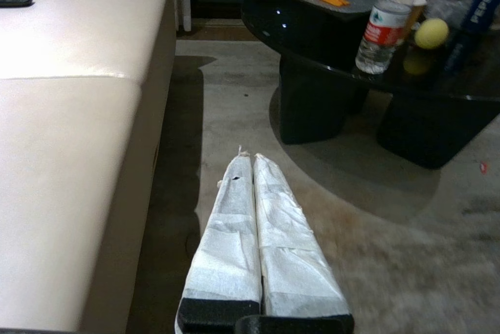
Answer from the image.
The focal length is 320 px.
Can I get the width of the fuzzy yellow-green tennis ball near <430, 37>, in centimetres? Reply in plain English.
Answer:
To grasp the fuzzy yellow-green tennis ball near <430, 37>, the gripper must open about 6.4 cm.
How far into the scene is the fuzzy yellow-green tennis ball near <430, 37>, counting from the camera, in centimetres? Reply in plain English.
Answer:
The fuzzy yellow-green tennis ball near <430, 37> sits 72.8 cm from the camera.
